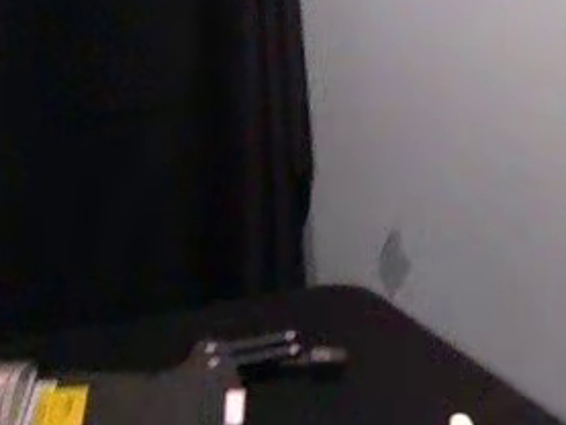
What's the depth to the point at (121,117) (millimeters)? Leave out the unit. 979
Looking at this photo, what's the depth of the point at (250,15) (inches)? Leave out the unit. 37.7
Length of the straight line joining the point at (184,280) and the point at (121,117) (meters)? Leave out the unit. 0.216
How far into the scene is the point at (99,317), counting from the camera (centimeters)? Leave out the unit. 102.1
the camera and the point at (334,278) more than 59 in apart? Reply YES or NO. NO.
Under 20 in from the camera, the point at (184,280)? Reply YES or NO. NO.
